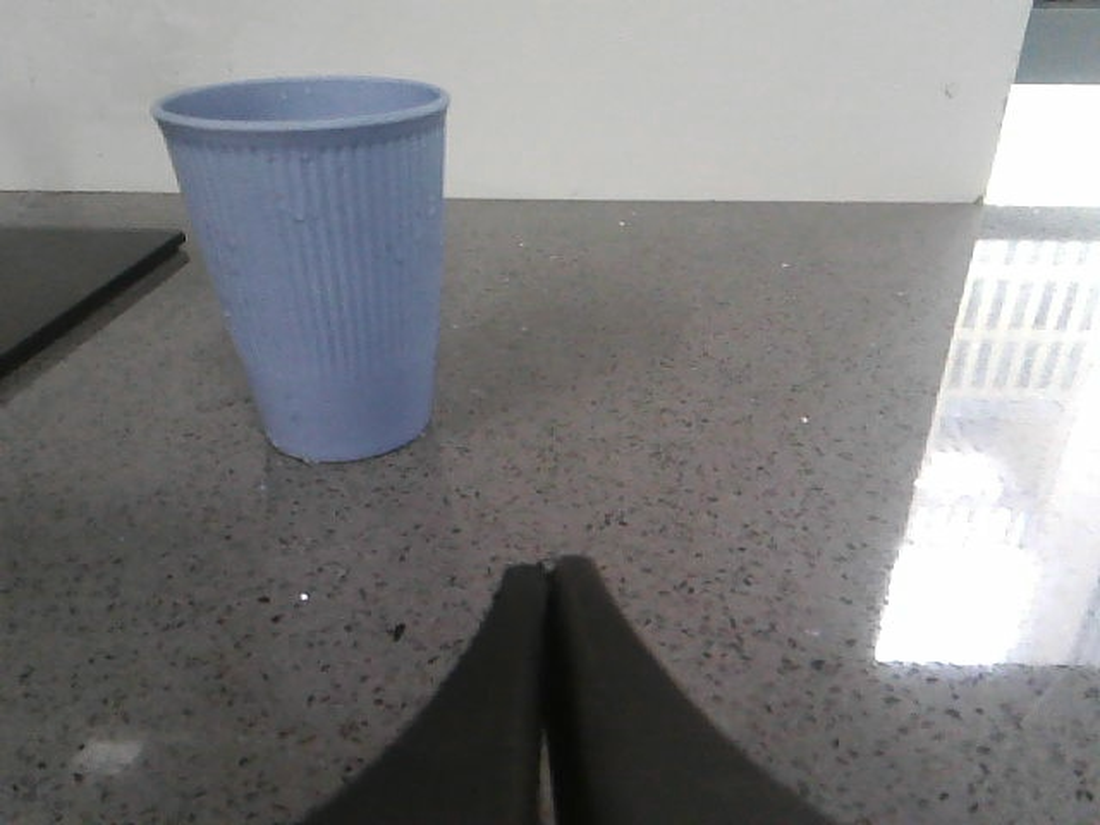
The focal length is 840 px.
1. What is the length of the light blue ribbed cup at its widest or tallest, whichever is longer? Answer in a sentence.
The estimate for the length of the light blue ribbed cup is 12.5 cm.
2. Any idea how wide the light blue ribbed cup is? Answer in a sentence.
The breadth of the light blue ribbed cup is about 6.8 cm.
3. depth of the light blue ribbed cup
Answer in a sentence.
Relative to the camera, the light blue ribbed cup sits at a depth of 23.1 cm.
